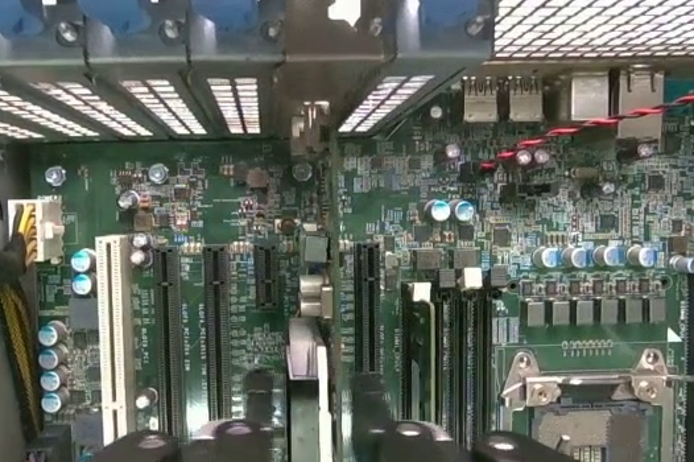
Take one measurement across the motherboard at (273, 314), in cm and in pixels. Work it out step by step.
Real size ≈ 27.4 cm
Endpoints: (39, 328), (693, 291)
Apparent size = √((693 − 39)² + (328 − 291)²) = 655 px
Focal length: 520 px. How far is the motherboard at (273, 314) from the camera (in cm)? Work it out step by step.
Distance = focal length × real size ÷ apparent size = 520 × 27.4 ÷ 655 = 21.8 cm
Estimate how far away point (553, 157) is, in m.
0.215
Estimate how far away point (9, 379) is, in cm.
20.4
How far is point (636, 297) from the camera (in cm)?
21.9
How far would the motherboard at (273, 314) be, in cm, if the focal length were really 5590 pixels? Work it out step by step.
Distance = focal length × real size ÷ apparent size = 5590 × 27.4 ÷ 655 = 233.8 cm
